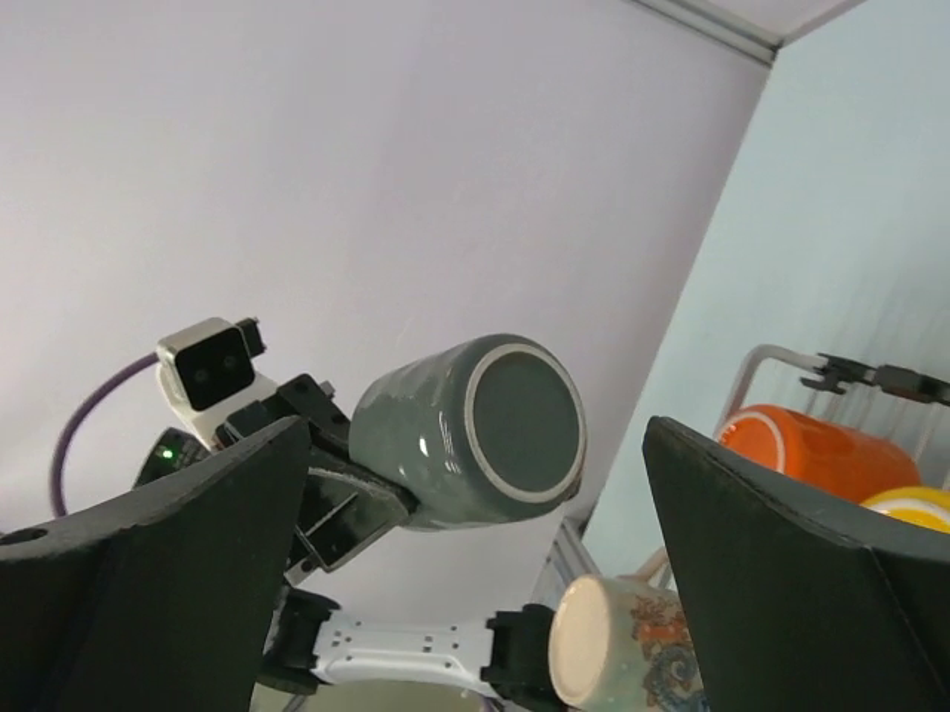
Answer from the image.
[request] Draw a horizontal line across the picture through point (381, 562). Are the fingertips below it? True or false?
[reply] False
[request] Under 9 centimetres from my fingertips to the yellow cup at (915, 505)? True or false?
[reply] False
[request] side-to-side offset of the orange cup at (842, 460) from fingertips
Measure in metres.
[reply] Right by 0.20 metres
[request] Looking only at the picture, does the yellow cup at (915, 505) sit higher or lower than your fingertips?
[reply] Lower
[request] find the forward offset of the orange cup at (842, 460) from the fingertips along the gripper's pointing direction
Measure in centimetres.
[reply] Around 7 centimetres
